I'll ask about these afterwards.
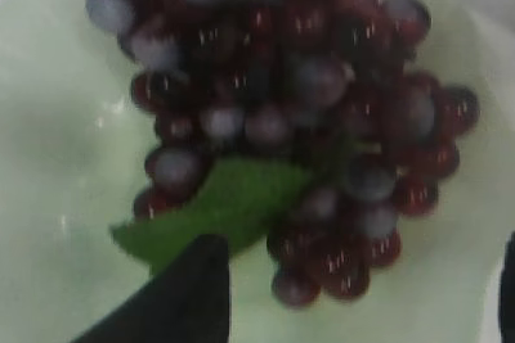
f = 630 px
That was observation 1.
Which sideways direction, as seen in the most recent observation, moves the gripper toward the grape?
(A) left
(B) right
(A) left

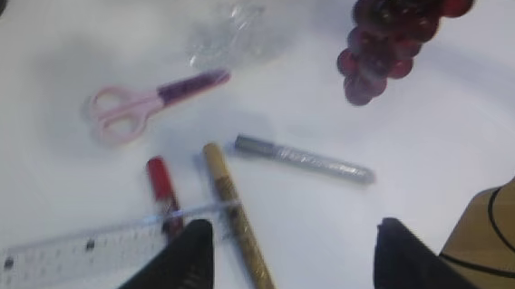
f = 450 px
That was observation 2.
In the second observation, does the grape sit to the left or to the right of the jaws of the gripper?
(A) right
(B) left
(A) right

